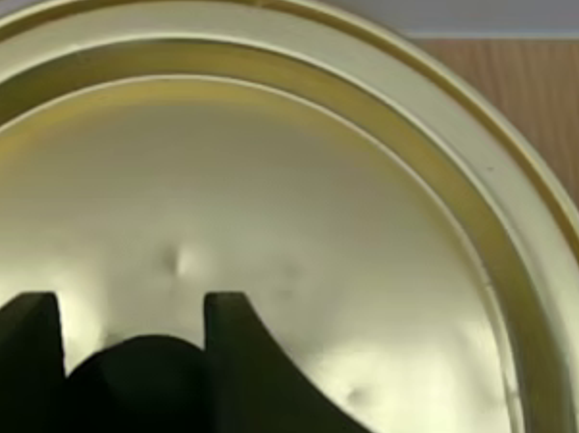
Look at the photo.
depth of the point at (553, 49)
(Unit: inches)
11 in

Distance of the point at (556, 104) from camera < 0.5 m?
Yes

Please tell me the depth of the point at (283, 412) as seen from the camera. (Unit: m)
0.08 m

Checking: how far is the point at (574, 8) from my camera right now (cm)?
25 cm

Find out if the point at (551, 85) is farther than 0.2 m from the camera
Yes

